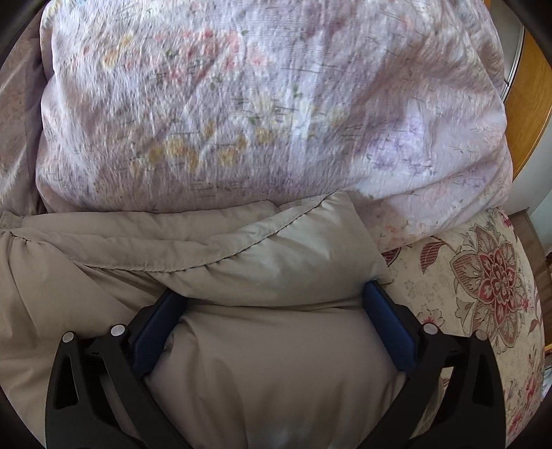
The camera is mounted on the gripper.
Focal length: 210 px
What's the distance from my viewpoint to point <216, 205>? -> 4.6 inches
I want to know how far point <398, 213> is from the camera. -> 5.0 inches
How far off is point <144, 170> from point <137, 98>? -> 1.6 inches
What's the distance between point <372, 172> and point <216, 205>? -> 3.5 inches
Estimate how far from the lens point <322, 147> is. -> 4.0 inches
